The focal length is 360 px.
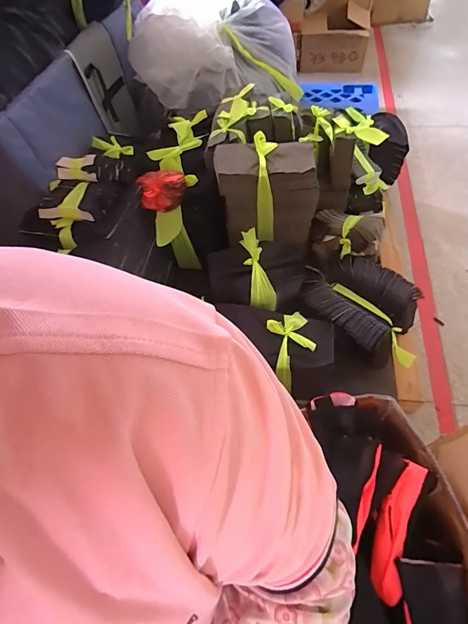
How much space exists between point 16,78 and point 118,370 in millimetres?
1505

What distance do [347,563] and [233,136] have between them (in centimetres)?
133.1

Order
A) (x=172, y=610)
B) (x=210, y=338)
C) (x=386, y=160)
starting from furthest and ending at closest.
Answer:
(x=386, y=160) > (x=172, y=610) > (x=210, y=338)

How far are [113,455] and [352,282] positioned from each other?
49.71 inches

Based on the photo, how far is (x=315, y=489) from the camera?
0.239m

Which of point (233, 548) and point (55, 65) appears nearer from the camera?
point (233, 548)

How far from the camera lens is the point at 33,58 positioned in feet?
4.143

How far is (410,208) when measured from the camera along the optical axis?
172.6 centimetres

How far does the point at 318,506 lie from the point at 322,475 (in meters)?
0.019

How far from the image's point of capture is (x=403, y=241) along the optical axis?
1603 millimetres

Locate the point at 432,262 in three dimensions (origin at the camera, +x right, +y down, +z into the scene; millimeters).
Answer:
(932, -236, 1630)

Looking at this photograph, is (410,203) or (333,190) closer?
(333,190)

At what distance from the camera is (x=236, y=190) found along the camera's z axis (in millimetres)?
1170

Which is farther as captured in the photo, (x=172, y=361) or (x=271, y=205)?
(x=271, y=205)

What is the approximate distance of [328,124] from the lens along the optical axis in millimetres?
1241

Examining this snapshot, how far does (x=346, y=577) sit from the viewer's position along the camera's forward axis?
264mm

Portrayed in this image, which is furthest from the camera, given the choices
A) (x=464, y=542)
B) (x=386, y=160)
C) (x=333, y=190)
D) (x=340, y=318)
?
(x=386, y=160)

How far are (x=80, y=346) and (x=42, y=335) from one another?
0.041 ft

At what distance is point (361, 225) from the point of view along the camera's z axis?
1.329 meters

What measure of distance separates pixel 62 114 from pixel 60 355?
4.961ft

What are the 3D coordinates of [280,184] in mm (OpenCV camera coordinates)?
(159, -435, 1179)

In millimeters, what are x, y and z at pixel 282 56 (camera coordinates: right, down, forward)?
(257, -1363, 1801)

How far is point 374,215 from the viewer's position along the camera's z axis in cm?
136.6
